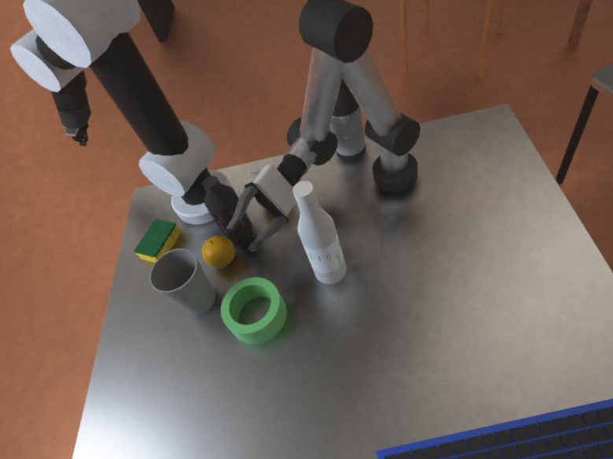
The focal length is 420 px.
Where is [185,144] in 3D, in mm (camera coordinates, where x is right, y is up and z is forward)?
(-233, 164, 809)

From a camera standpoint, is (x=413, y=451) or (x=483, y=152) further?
(x=483, y=152)

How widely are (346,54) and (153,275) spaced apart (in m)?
0.480

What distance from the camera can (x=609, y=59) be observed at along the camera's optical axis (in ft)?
6.260

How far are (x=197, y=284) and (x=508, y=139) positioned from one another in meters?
0.690

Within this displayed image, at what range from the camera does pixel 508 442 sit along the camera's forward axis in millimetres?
547

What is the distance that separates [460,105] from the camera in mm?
1946

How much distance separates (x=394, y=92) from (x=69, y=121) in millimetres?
1588

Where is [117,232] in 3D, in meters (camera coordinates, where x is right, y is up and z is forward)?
(-0.882, -0.013, 1.950)

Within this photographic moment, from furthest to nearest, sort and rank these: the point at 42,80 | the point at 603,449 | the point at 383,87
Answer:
1. the point at 42,80
2. the point at 383,87
3. the point at 603,449

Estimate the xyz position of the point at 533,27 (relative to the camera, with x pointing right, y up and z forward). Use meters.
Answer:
(1.178, 1.049, 2.168)

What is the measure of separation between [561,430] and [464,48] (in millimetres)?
2103

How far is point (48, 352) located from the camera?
5.376 ft

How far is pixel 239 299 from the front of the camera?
0.758 metres

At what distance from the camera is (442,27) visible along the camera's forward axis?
92.42 inches

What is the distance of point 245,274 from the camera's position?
32.24 inches

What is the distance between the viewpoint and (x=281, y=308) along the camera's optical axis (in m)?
0.718

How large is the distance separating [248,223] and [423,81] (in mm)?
1606

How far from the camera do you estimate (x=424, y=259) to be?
0.751 metres

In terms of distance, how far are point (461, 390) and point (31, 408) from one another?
157.3 centimetres

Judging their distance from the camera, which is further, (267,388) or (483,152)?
(483,152)

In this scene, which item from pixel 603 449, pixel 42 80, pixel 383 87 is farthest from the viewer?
pixel 42 80
